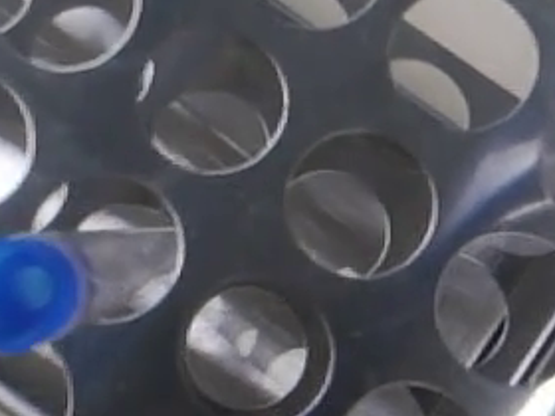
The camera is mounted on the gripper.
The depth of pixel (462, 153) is 14 centimeters.
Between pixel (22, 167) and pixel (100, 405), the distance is 4 centimeters.
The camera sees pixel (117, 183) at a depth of 14 centimeters.
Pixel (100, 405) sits 13 centimeters from the camera.
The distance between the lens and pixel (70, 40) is 15 centimeters.
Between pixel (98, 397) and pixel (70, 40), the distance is 5 centimeters.
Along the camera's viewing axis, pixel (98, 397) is 13 centimeters out.
